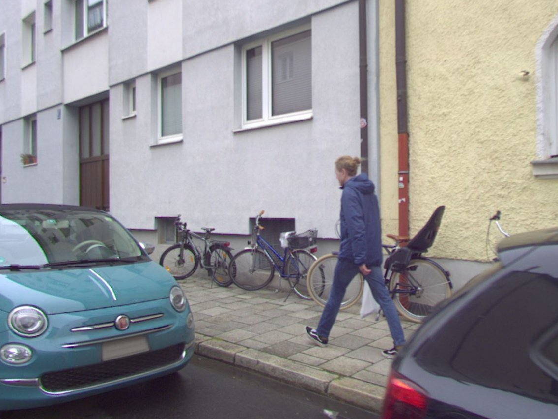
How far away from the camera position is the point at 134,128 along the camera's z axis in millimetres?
10210

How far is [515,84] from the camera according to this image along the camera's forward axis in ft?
15.9

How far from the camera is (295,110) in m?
7.33

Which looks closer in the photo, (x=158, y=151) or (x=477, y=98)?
(x=477, y=98)

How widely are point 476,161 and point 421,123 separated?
32.3 inches

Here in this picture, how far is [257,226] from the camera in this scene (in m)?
7.19

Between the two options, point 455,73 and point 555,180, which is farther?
point 455,73

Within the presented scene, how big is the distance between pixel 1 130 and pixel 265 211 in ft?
43.3

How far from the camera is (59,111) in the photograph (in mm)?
12809

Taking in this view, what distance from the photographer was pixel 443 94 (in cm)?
543

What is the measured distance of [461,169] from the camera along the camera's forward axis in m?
5.27

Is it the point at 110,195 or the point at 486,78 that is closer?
the point at 486,78

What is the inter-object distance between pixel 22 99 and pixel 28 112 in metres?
0.70

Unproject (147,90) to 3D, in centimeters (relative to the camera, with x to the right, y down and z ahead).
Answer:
(-258, -229, 982)

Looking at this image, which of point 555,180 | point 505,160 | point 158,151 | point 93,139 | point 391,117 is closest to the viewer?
point 555,180

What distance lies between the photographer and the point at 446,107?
5393mm

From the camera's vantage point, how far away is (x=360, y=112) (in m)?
6.16

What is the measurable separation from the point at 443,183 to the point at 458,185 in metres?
0.18

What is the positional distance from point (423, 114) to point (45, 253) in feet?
14.5

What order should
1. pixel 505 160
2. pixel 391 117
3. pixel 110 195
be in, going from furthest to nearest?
pixel 110 195 → pixel 391 117 → pixel 505 160

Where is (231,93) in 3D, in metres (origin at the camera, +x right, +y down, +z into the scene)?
(-0.77, -1.83, 8.01)

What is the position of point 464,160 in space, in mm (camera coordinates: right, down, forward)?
(2047, -520, 5257)

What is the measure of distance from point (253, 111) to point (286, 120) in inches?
34.2
